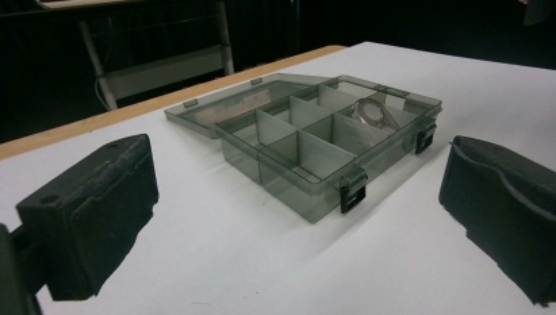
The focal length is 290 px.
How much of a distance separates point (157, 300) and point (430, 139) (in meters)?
0.277

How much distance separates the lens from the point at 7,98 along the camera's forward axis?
104.6 cm

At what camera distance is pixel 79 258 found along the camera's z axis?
0.060 metres

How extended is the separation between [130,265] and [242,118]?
16.4 centimetres

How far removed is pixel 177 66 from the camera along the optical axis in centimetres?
124.8

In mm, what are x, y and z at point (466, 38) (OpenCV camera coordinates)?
(455, -288, 705)

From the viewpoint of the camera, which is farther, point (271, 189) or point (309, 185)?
point (271, 189)

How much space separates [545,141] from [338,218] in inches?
10.17

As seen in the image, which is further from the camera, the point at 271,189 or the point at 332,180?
the point at 271,189

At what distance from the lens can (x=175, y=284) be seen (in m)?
0.186

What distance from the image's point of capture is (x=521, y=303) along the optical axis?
0.166 metres

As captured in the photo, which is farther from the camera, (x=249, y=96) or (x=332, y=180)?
(x=249, y=96)

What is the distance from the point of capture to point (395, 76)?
19.79 inches

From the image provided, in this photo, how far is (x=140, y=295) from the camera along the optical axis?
0.591ft

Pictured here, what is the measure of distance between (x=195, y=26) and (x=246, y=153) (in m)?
1.222

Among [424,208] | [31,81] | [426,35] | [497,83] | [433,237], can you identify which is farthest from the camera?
[31,81]

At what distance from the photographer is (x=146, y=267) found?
0.198m

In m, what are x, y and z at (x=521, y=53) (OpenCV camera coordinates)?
(0.505, -0.216, 0.605)

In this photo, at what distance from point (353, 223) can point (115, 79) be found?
1235mm

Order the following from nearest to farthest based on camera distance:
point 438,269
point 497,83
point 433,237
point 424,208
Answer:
1. point 438,269
2. point 433,237
3. point 424,208
4. point 497,83

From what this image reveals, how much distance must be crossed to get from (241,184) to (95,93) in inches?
46.97

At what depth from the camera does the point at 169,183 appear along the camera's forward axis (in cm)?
27.7

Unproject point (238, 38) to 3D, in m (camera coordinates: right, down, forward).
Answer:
(-0.184, -0.558, 1.371)
